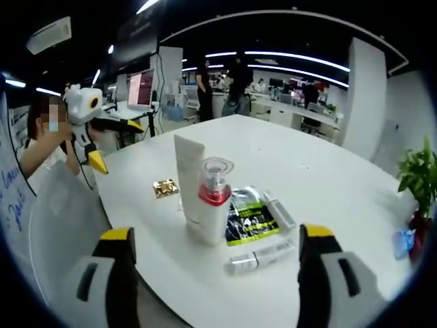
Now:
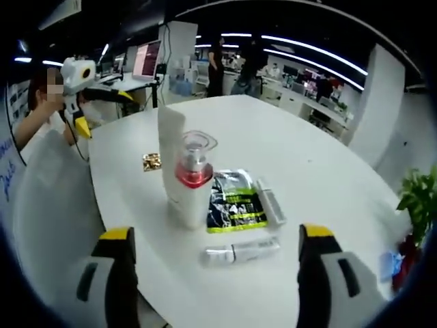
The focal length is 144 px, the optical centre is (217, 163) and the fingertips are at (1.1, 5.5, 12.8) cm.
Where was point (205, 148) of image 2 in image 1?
[225, 171]
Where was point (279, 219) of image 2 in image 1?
[290, 224]
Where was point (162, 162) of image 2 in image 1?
[180, 187]
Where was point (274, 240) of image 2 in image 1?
[290, 242]
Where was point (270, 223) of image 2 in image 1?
[282, 228]
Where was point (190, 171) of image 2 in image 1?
[212, 191]
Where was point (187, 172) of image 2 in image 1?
[210, 192]
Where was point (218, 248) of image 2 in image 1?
[242, 257]
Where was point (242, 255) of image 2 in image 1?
[263, 259]
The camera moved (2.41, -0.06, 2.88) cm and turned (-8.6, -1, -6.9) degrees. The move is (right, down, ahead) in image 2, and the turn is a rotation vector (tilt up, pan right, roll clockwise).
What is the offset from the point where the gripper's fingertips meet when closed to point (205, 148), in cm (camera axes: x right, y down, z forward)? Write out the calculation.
Match in image 1: (225, 171)
Lens distortion: small
Corrected for the turn = (225, 171) rotated by (8.6, 1, 6.9) degrees = (228, 150)
Shift in x = 228 - 205 = 23 px
Pixels from centre = 228 - 217 = 11 px
Depth = (focal length × move right - pixels from centre × move ahead) / shift = (144 × 2.41 - 11 × 2.88) / 23 = (347.04 - 31.68) / 23 = 315.36 / 23 = 13.7 cm
Right of the camera = (x - centre x) × depth / focal length = (205 - 217) × 13.7 / 144 = -1.1 cm
Down from the camera = (y - centre y) × depth / focal length = (148 - 163) × 13.7 / 144 = -1.4 cm
From the fingertips = (right, down, depth) - fingertips = (-1.1, -1.4, 13.7) - (1.1, 5.5, 12.8) = (-2.2, -6.9, 0.9) cm
If I closed now, would that point be between the fingertips? no
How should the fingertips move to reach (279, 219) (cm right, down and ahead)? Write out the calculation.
Match in image 1: (290, 224)
Lens distortion: too large to triangulate
Estimated depth ≈ 22.8 cm
Right of the camera ≈ 11.3 cm
Down from the camera ≈ 10.2 cm
From the fingertips = (right, down, depth) - fingertips = (11.3, 10.2, 22.8) - (1.1, 5.5, 12.8) = (10.2, 4.7, 10.0) cm
If I closed now, would that point be between the fingertips? no
